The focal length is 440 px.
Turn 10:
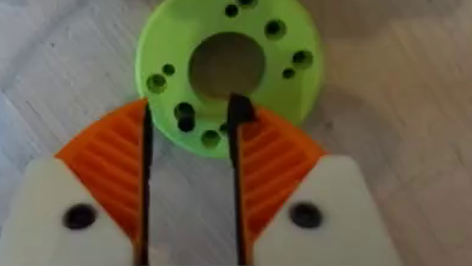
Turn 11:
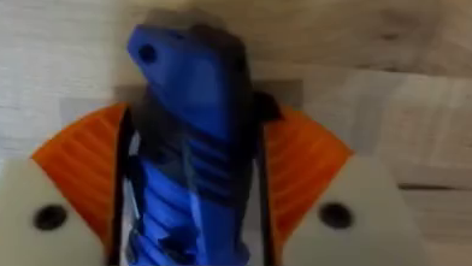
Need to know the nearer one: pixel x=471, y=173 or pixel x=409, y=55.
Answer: pixel x=409, y=55
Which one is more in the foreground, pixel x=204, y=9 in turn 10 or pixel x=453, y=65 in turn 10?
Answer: pixel x=204, y=9 in turn 10
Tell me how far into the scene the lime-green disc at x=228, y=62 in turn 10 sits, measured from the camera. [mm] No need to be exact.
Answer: 227
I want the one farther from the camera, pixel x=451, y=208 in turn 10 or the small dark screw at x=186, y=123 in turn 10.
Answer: pixel x=451, y=208 in turn 10
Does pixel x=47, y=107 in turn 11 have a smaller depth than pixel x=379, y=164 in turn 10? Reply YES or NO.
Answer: YES
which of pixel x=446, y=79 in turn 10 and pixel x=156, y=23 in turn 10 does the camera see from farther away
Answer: pixel x=446, y=79 in turn 10
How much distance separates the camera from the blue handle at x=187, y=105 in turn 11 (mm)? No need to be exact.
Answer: 184
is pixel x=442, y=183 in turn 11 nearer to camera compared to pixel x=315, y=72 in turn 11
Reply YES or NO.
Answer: NO
